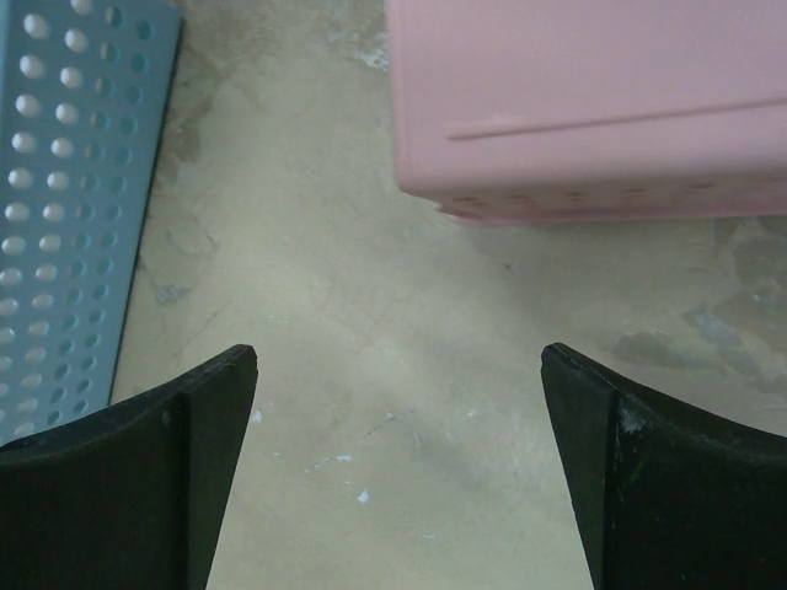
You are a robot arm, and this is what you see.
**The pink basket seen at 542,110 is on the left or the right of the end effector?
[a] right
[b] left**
a

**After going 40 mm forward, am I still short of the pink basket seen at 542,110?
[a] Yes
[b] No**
b

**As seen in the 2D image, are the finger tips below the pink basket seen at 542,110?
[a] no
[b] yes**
b

